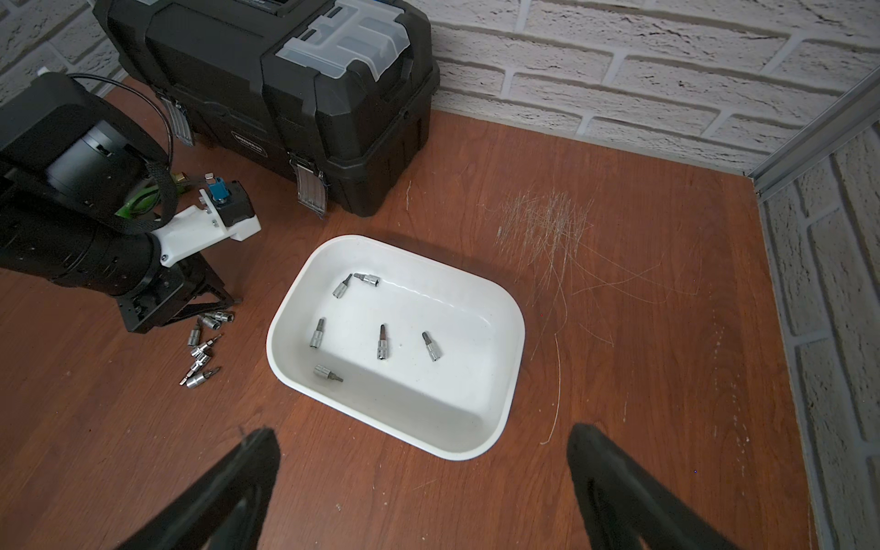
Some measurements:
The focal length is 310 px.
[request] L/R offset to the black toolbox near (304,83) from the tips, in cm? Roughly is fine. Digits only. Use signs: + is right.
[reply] -12
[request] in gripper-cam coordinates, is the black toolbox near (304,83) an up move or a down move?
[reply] up
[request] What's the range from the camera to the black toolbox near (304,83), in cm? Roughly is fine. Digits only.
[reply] 31
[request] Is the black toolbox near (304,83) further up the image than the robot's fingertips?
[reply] yes
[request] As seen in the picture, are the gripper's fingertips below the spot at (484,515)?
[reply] no
